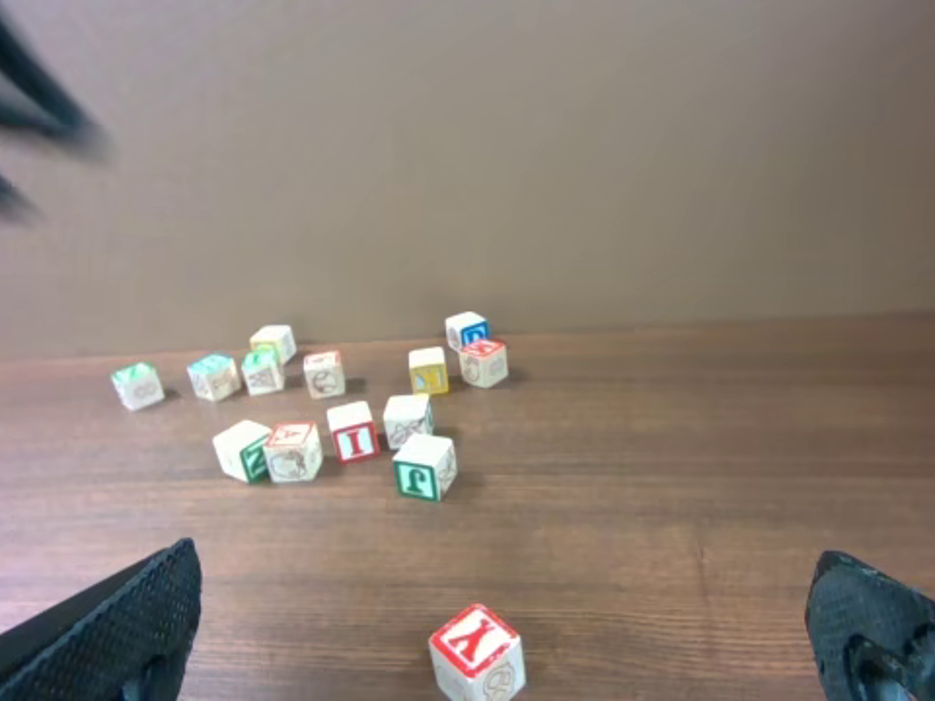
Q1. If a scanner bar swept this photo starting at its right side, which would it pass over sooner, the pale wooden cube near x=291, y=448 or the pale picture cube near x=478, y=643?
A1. the pale picture cube

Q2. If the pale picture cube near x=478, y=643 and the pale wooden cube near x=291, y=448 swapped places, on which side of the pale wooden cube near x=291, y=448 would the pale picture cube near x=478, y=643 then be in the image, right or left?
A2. left

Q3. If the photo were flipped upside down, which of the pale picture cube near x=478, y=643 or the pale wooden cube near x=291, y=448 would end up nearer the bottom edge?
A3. the pale wooden cube

